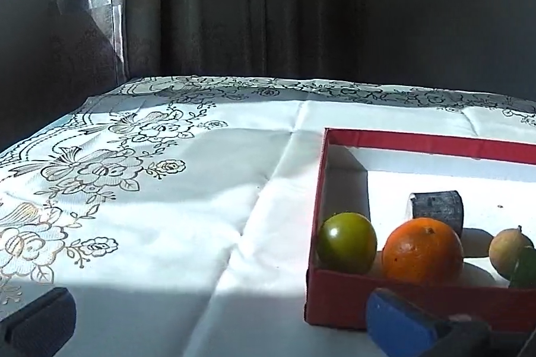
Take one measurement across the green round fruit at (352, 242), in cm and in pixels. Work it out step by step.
Actual span: about 3.2 cm
Edge pixels: (316, 238), (377, 246)
Span in the image = sqrt((377 - 316)^2 + (246 - 238)^2) = 62 px
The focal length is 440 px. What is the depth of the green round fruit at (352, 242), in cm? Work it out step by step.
Distance from the camera = focal length * actual span / span in the image = 440 * 3.2 / 62 = 22.7 cm
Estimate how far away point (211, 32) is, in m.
0.80
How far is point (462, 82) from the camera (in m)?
1.15
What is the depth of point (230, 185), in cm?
34.1
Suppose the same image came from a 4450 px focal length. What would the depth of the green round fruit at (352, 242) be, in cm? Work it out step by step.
Distance from the camera = focal length * actual span / span in the image = 4450 * 3.2 / 62 = 229.7 cm
